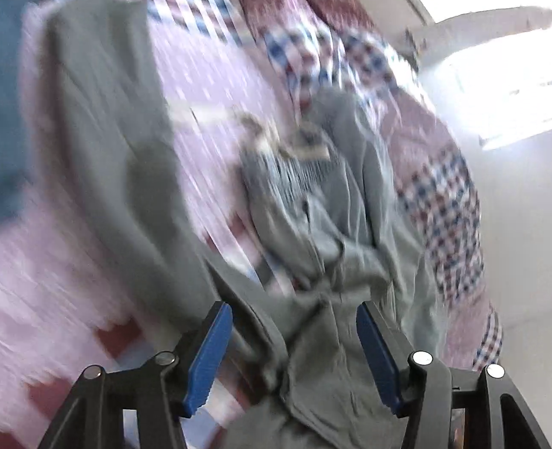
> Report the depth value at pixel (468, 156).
The camera is separated from pixel (468, 156) by 92.9 cm.
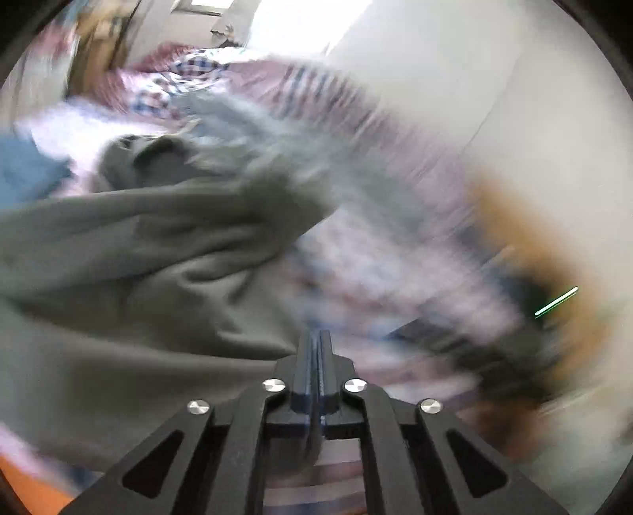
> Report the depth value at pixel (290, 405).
The camera is separated from pixel (290, 405) by 7.1 cm.
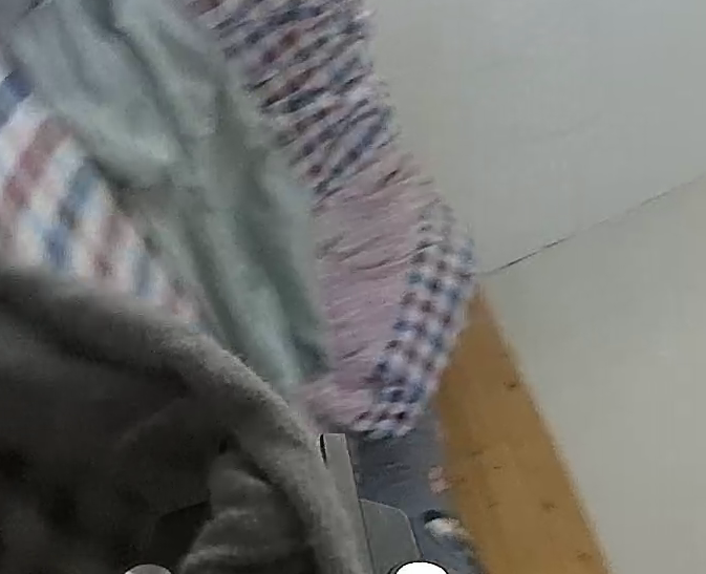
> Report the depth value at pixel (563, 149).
The camera is separated from pixel (563, 149) by 177.9 cm.
